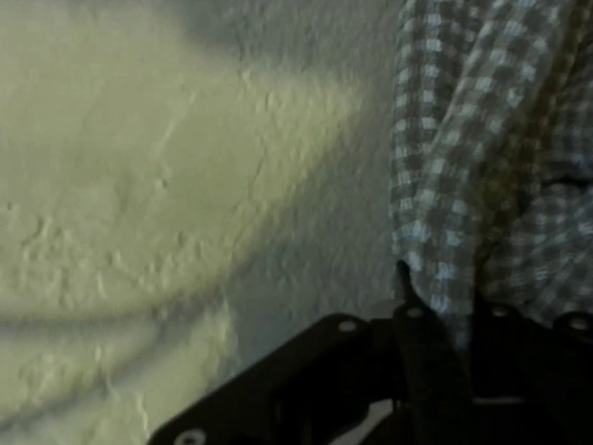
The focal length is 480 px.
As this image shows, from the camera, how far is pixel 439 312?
0.406 feet

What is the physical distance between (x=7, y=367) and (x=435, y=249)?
0.372 ft

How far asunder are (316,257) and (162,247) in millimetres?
51

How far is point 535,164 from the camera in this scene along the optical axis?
154 mm

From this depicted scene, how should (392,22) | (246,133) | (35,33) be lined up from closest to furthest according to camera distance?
(35,33), (246,133), (392,22)

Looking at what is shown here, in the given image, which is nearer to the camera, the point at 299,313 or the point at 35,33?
the point at 35,33

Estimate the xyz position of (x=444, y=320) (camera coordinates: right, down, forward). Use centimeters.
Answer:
(3.9, 2.6, 12.3)

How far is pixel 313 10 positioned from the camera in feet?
0.54

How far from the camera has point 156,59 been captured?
0.461ft

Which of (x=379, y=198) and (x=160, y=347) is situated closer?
(x=160, y=347)

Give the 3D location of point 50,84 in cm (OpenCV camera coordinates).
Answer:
(-6.2, -3.5, 13.0)

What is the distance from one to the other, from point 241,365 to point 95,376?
41 millimetres

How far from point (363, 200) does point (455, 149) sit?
0.05 meters

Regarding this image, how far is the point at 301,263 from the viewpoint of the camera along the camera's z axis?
16.4 cm

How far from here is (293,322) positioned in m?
0.16

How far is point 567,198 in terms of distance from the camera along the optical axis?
0.500ft

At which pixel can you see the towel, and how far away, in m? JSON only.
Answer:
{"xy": [455, 193], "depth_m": 0.128}

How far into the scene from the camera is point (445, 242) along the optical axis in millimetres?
128
